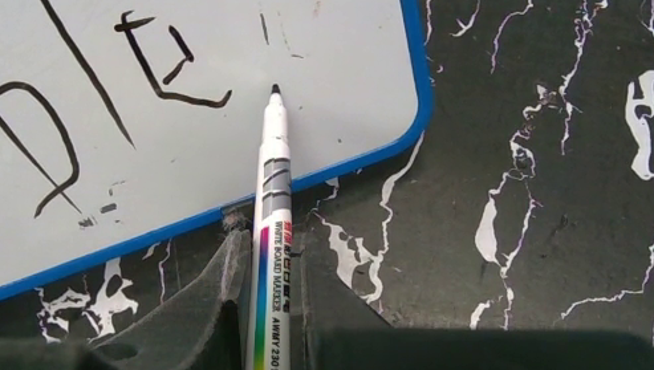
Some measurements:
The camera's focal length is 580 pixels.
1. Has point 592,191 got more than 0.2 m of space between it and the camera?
yes
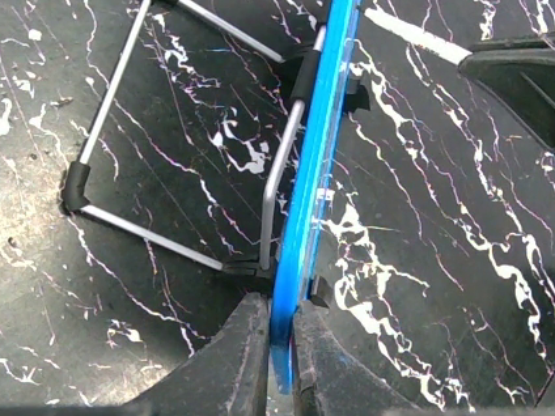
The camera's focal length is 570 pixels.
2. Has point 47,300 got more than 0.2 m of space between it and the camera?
yes
